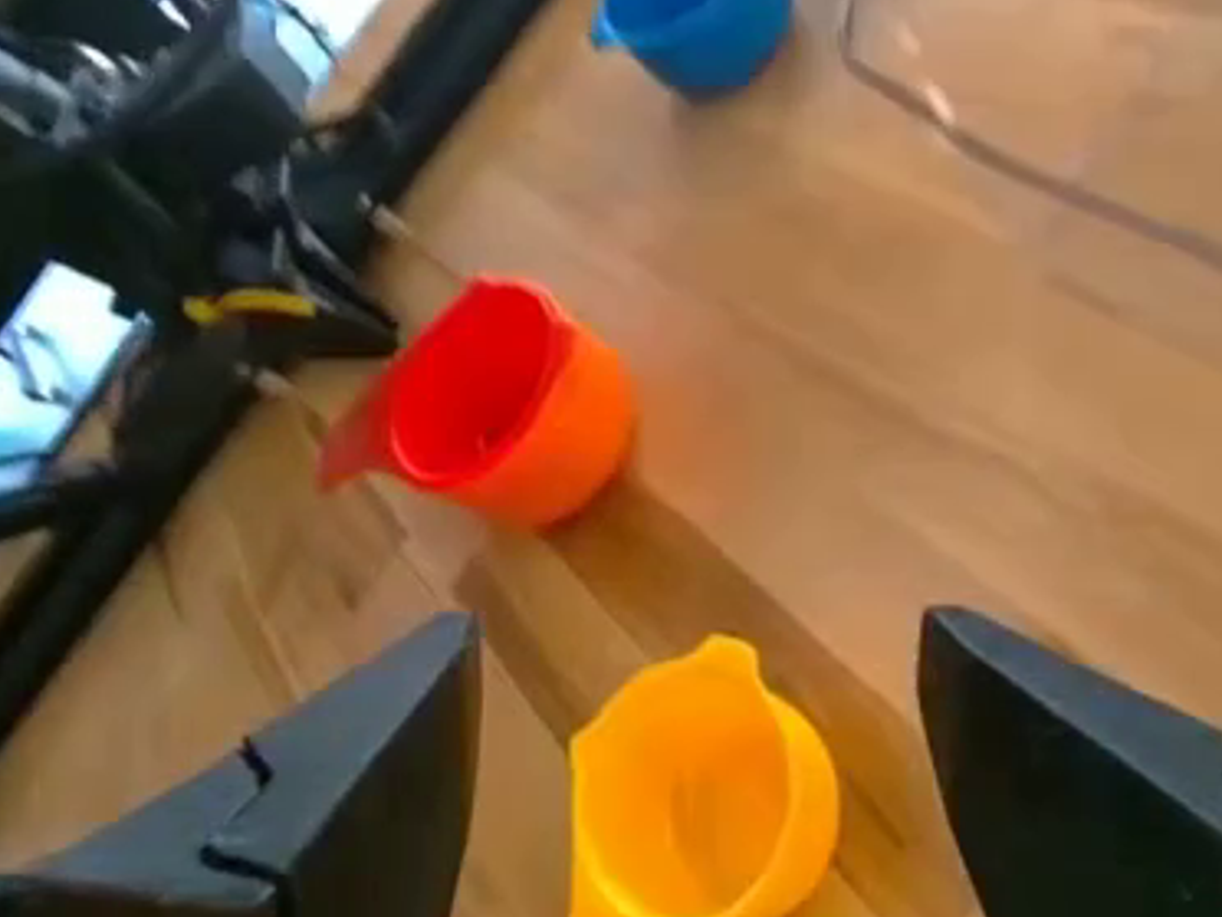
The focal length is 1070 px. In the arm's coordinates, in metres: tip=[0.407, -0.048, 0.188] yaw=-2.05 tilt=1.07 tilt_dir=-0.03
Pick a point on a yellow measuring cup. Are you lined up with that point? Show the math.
Yellow measuring cup: at (704, 783)
Going straight down, the gripper lands at: (1200, 911)
Error right in the picture ≈ -0.124 m
Error up in the picture ≈ 0.047 m
Picture right, in the arm's axes = (cos(yaw), sin(yaw)) = (cos(-2.05), sin(-2.05)) = (-0.461, -0.887)
Picture up, in the arm's axes = (-sin(yaw), cos(yaw)) = (0.887, -0.461)
Move = error right * picture right + error up * picture up = -0.124 * (-0.461, -0.887) + 0.047 * (0.887, -0.461) = (0.099, 0.088) m
Goal = tip + move = (0.407, -0.048) + (0.099, 0.088) = (0.506, 0.040) m
Length of the move = sqrt(0.099^2 + 0.088^2) = 0.132 m
Lined up (within 0.02 m)? 0.132 >= 0.02, so no
